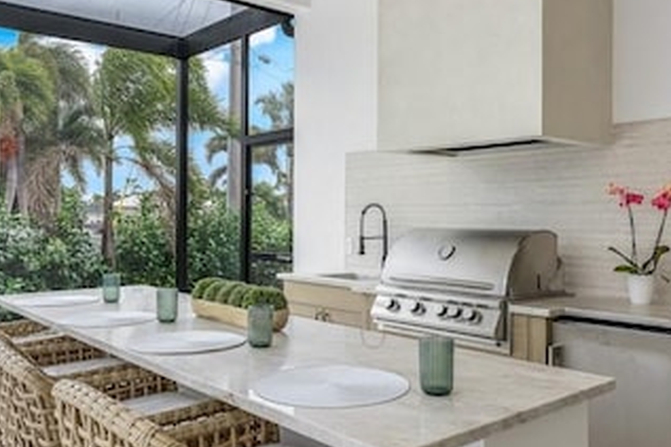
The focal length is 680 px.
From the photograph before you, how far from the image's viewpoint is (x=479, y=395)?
1.42 m

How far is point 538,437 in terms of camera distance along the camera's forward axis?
139 cm

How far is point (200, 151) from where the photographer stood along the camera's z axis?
20.3ft

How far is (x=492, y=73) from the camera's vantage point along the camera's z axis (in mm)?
3037

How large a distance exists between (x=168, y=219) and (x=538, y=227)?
389cm

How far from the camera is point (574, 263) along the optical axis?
127 inches

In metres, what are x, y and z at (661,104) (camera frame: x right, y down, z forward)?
(1.43, -0.52, 2.95)

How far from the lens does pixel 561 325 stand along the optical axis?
106 inches

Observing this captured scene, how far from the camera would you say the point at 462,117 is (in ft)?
10.4

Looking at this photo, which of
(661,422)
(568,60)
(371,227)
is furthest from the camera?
(371,227)

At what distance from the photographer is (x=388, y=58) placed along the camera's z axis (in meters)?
3.54

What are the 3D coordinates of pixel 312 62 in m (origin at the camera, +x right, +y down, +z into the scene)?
(-0.16, -1.15, 4.83)

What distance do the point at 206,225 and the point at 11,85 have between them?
1.95 meters

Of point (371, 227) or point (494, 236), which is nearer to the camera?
point (494, 236)

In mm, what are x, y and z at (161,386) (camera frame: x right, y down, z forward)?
(-589, 555, 2326)

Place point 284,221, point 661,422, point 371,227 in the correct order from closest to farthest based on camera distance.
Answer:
point 661,422 → point 371,227 → point 284,221

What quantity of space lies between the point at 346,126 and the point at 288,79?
91 cm

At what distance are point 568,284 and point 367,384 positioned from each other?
2051 millimetres

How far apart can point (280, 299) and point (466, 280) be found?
3.83ft

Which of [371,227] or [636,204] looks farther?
[371,227]

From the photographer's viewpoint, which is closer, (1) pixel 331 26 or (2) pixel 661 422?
(2) pixel 661 422

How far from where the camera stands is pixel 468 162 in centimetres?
370

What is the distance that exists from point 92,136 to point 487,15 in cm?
397
